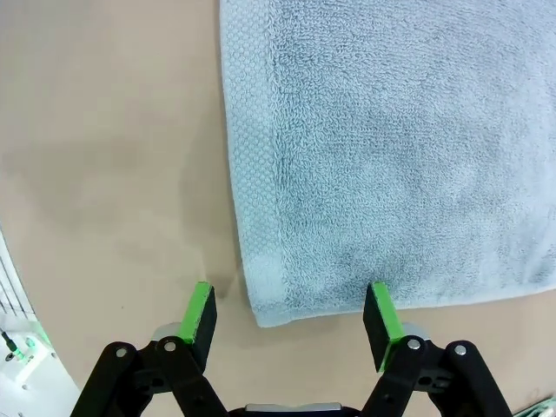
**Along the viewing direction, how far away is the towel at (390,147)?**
0.127 m.

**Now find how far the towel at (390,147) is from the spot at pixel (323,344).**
0.114 m.

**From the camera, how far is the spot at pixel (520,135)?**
0.122 m.

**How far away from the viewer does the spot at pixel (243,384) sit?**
0.185 m.

